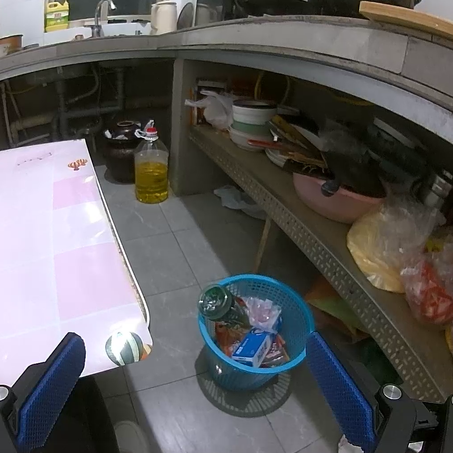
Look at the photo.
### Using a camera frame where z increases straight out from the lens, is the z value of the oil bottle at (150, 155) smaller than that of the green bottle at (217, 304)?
no

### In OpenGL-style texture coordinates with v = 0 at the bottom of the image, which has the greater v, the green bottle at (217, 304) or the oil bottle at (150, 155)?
the oil bottle

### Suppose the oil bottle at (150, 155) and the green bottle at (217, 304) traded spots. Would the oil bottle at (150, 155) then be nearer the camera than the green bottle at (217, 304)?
yes

